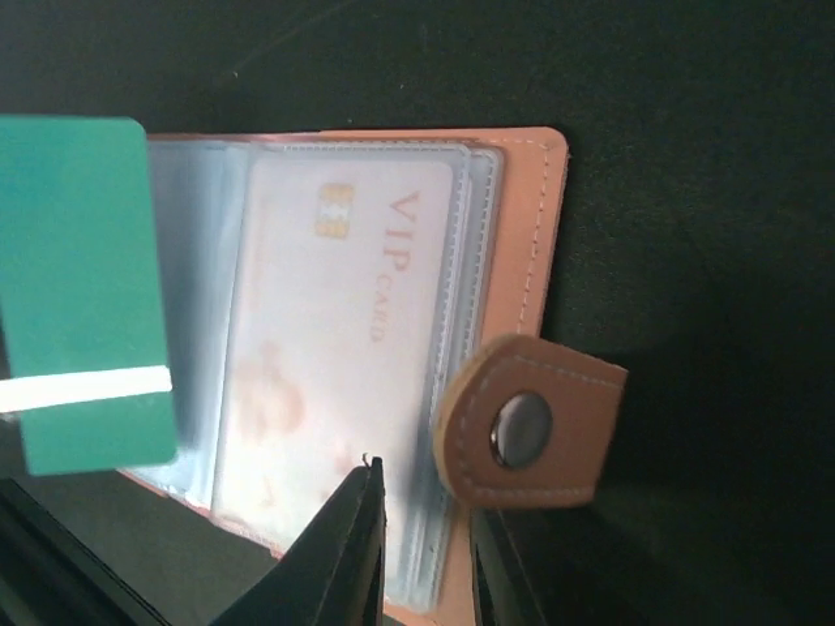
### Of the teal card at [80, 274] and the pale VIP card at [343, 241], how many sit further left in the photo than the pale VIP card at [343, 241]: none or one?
one

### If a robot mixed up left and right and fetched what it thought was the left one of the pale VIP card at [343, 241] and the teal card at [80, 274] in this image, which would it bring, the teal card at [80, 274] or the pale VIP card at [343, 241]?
the pale VIP card

